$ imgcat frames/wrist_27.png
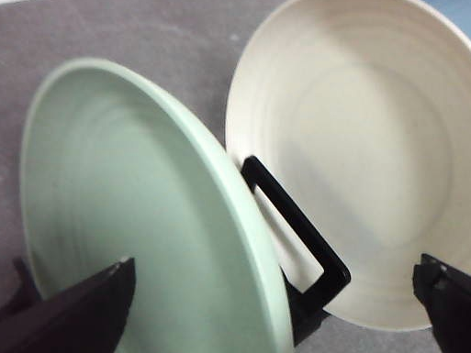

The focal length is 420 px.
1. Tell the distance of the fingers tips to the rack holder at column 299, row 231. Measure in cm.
~14.5 centimetres.
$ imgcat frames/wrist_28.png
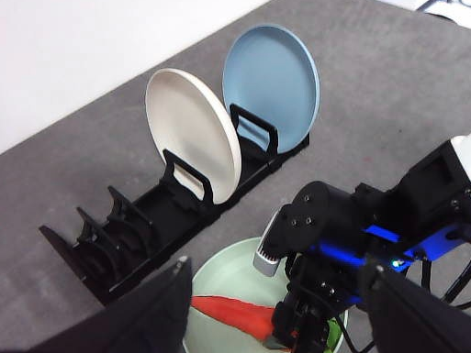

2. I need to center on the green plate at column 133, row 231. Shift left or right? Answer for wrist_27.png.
Left.
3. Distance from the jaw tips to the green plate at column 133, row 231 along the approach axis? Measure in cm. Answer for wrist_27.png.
~7.6 centimetres.
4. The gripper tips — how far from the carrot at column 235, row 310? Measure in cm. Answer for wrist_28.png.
~40.4 centimetres.
